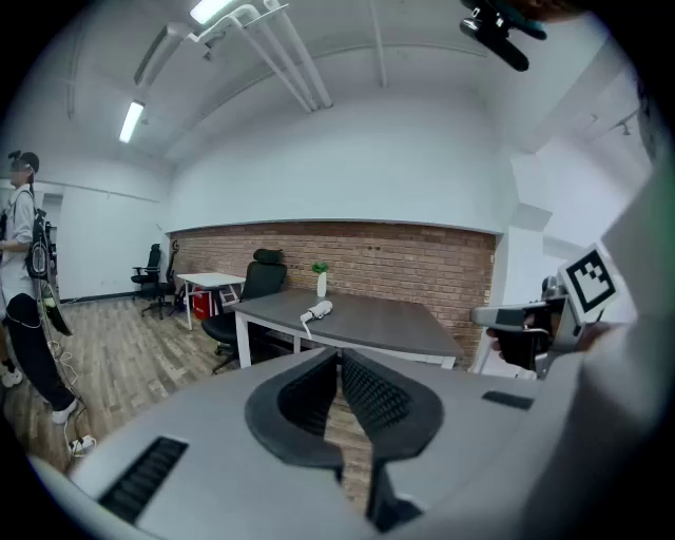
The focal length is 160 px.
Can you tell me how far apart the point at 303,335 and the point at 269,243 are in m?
1.34

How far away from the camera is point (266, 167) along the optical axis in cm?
158.6

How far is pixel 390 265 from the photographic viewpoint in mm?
1367

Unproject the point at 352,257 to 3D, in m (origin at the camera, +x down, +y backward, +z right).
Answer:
(-0.116, -1.462, 0.135)

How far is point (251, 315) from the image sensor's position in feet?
2.63

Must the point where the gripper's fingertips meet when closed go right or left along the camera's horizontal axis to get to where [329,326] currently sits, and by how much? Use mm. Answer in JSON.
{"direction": "left", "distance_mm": 49}

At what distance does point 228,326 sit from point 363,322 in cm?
113.7

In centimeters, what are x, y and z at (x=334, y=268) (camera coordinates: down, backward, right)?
(-1.9, -151.1, -3.2)

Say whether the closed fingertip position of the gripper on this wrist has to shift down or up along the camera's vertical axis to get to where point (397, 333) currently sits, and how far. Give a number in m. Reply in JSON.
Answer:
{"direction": "down", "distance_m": 0.247}

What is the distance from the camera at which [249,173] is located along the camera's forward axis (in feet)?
5.46

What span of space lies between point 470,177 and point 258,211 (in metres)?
2.12

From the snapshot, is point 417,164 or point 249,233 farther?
point 249,233

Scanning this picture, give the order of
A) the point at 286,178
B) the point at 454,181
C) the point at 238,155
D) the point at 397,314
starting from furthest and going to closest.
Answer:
the point at 238,155
the point at 286,178
the point at 454,181
the point at 397,314

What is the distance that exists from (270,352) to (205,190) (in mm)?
2641

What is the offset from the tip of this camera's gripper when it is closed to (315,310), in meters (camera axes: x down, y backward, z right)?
(0.159, -0.708, -0.125)

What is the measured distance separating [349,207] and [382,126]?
3.047 feet

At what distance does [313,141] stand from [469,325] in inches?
93.75

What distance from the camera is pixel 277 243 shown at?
169.5 centimetres

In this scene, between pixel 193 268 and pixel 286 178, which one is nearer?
pixel 286 178

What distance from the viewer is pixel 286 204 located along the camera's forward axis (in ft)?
4.94

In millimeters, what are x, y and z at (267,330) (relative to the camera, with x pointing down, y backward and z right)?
(566, -1368, -663)

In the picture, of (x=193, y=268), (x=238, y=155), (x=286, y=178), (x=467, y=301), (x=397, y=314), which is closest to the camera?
(x=397, y=314)

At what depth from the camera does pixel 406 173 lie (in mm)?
1177

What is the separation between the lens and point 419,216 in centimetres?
116.7

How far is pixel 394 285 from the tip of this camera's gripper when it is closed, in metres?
1.34

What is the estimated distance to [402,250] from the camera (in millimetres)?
1335

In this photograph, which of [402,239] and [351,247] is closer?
[402,239]
